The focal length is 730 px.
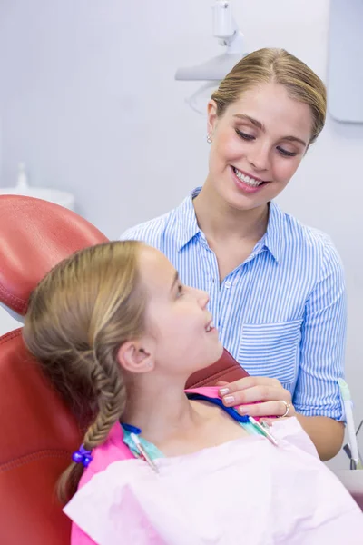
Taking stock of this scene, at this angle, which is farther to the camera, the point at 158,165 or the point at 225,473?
the point at 158,165

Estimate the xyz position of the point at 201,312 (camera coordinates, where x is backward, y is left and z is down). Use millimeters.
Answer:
(-1050, -28, 58)

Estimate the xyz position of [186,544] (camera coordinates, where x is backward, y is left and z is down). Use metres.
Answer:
(-0.92, -0.01, 0.35)

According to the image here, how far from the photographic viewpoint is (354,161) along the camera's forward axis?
7.19 feet

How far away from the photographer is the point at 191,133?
238cm

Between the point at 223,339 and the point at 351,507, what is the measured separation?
50 centimetres

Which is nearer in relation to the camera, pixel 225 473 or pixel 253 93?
pixel 225 473

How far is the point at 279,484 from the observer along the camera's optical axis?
1.03 m

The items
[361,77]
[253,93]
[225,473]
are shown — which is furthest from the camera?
[361,77]

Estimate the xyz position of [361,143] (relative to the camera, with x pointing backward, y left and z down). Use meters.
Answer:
(-2.17, -0.54, -0.38)

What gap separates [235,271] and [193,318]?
44 centimetres

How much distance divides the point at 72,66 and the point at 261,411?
1707 millimetres

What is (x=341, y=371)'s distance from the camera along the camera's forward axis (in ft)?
4.89

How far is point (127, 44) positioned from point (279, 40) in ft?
1.71

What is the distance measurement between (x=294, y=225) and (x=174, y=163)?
3.24 feet

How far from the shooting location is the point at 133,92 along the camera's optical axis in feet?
7.95

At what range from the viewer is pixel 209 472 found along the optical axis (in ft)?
3.32

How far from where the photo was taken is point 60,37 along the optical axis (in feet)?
8.20

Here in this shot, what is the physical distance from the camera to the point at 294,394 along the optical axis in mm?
1519

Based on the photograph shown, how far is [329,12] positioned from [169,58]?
53 cm

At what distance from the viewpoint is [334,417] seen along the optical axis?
1.45 m

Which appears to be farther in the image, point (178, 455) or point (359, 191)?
point (359, 191)

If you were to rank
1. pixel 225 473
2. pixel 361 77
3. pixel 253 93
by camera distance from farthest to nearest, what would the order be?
pixel 361 77 > pixel 253 93 > pixel 225 473
